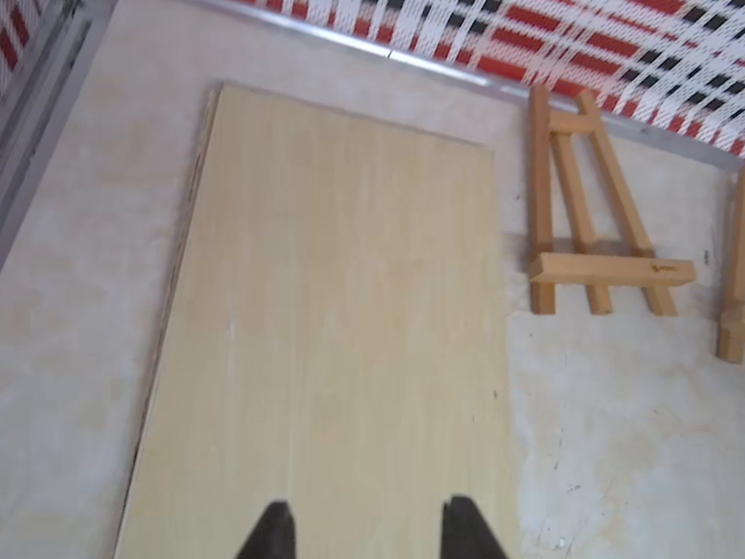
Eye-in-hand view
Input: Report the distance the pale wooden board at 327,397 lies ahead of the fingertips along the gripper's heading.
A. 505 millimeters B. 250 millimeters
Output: B
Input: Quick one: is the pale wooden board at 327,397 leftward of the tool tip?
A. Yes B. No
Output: A
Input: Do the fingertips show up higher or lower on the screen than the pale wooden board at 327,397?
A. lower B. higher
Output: A
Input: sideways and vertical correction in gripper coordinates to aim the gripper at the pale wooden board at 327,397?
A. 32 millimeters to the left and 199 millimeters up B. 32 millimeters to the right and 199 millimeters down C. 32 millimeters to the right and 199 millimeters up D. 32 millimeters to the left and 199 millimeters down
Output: D
